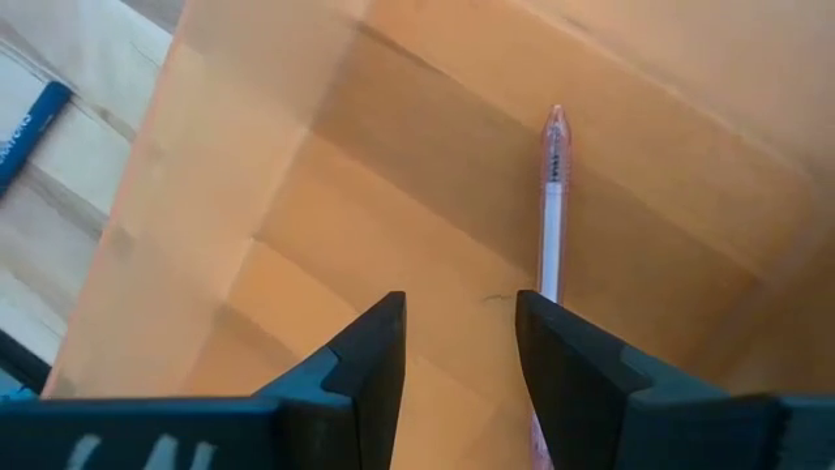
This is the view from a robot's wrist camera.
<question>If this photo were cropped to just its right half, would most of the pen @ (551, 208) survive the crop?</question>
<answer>yes</answer>
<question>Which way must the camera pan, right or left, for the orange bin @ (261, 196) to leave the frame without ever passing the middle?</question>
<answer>right</answer>
